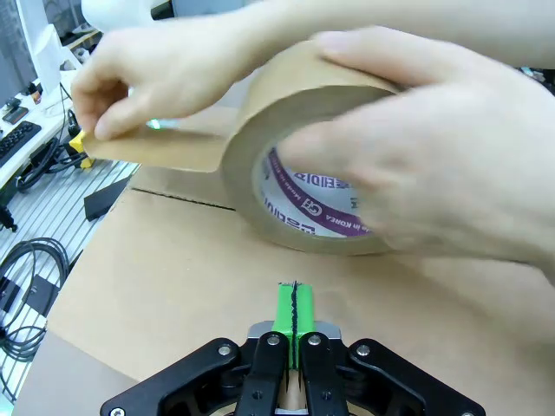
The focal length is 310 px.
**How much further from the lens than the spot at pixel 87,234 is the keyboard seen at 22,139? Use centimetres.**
~10.6 centimeters.

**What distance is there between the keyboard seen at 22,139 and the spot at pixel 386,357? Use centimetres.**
~93.1 centimeters.

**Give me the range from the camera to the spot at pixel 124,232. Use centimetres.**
~32.7 centimeters.

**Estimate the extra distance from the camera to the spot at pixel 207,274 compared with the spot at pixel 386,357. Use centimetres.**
~19.7 centimeters.

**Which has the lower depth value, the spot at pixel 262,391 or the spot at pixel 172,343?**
The spot at pixel 262,391.

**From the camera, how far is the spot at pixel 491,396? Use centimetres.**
~19.2 centimeters.

